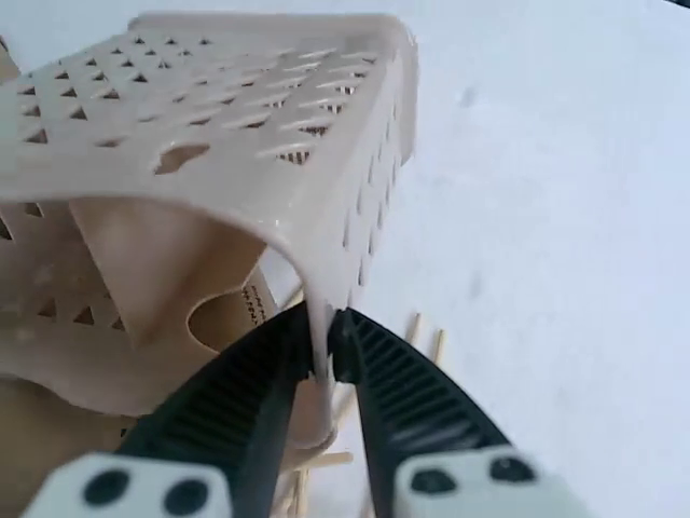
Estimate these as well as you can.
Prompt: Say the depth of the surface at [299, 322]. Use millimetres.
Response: 124mm

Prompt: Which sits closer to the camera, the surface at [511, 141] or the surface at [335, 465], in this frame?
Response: The surface at [335, 465]

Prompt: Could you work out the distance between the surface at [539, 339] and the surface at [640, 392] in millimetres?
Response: 63mm

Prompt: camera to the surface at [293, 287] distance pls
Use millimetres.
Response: 264mm

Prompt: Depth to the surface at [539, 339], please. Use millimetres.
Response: 275mm

